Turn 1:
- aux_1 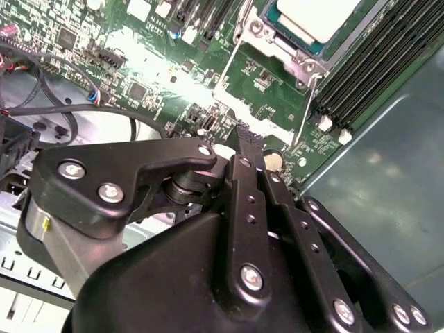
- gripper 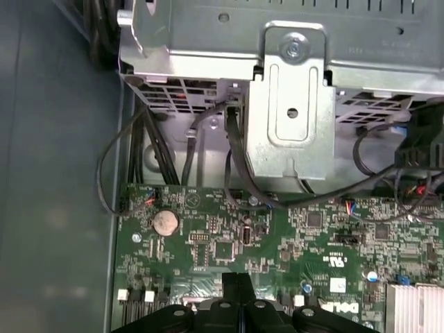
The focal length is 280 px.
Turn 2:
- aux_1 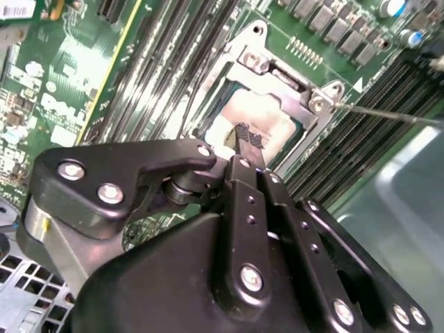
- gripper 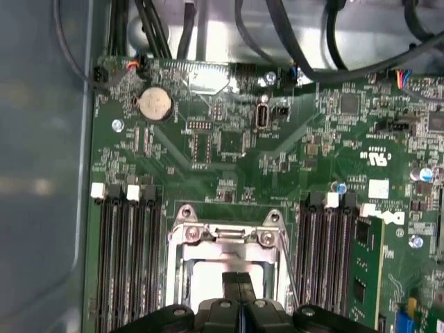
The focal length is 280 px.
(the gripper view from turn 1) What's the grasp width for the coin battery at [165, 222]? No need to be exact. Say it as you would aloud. two centimetres
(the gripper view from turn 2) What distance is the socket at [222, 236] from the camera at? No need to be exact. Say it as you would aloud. seventeen centimetres
